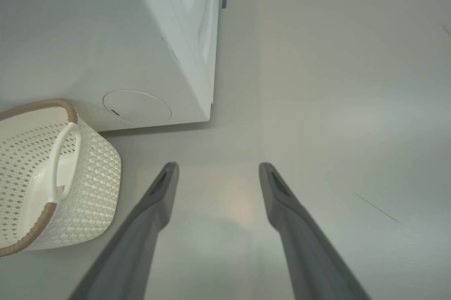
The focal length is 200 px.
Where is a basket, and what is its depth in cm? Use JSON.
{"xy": [97, 175], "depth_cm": 32.2}
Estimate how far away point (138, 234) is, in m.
0.072
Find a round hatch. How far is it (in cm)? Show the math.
Position in the image: (137, 106)
Edge pixels: (103, 99), (170, 116)
Size in pixels = √((170 - 103)² + (116 - 99)²) = 69 px
Physical size ≈ 10.8 cm
Distance = focal length · physical size / size in pixels = 200 · 10.8 / 69 = 31.3 cm
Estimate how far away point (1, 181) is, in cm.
40.1
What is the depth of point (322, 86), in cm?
37.3
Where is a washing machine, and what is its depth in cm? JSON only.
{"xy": [143, 50], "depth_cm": 23.4}
